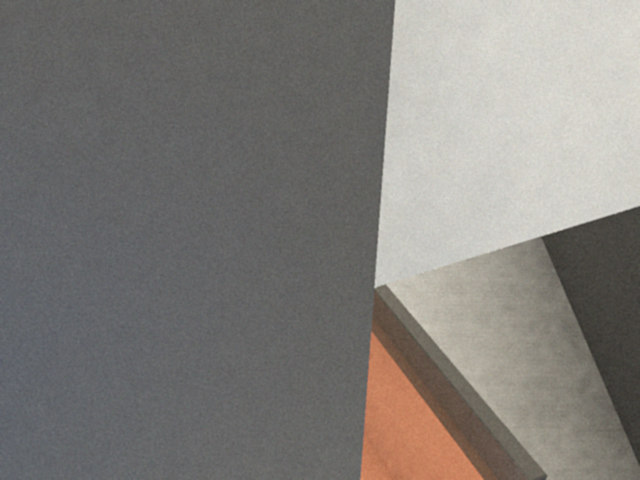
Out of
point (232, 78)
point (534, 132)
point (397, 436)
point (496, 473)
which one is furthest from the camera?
point (397, 436)

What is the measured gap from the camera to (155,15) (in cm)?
13.8

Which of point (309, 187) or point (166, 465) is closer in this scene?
point (309, 187)

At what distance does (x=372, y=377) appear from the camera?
55.0 cm

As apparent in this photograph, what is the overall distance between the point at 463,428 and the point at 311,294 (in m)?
0.287

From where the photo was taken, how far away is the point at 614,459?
0.596 metres

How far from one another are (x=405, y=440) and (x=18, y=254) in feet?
1.363

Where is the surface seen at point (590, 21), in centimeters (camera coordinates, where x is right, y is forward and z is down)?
(8.6, 22.4, -7.0)

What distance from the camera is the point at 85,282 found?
16.5cm

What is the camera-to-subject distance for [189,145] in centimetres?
15.7

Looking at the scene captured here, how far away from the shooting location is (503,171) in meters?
0.245

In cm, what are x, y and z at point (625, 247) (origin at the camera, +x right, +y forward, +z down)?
(27.0, 62.1, 0.7)

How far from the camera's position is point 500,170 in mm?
244

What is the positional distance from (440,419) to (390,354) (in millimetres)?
65

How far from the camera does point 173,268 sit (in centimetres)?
17.4

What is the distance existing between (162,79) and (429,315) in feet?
2.038

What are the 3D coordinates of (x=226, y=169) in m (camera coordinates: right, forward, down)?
(-0.022, 0.165, -0.017)

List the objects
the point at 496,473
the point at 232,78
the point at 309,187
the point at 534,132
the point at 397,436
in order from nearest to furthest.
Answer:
1. the point at 232,78
2. the point at 309,187
3. the point at 534,132
4. the point at 496,473
5. the point at 397,436

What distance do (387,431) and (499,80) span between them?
384mm

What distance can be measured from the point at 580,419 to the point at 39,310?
0.572m

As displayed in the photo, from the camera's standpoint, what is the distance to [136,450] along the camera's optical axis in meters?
0.205

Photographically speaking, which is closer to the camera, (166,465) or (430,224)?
(166,465)

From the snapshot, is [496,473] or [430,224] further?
[496,473]
